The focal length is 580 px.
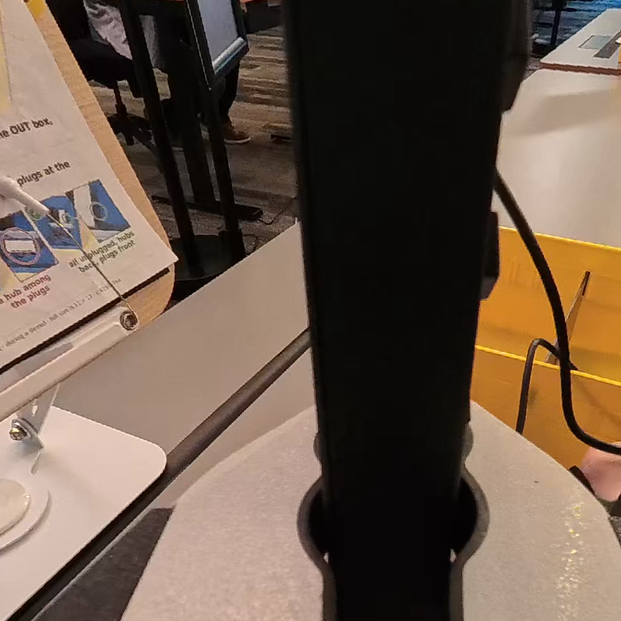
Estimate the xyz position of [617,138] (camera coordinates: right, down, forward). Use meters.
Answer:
(0.660, -0.349, 1.271)

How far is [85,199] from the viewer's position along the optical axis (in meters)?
0.403

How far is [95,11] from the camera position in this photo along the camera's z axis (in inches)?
122.88

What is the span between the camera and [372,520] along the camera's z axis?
0.085 m

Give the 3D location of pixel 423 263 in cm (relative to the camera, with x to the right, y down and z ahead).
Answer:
(1.3, -0.5, 6.7)

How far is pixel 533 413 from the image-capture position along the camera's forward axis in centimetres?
40.5

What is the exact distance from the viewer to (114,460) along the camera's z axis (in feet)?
1.557

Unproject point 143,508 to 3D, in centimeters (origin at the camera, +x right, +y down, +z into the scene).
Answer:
(-12.4, 15.2, 43.2)

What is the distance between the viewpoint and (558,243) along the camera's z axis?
54.7 cm

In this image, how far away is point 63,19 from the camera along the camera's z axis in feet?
10.652

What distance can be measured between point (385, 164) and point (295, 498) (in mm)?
55

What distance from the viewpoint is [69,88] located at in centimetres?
41.2

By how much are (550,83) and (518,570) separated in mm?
1845

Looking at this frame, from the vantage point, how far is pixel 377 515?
0.275ft
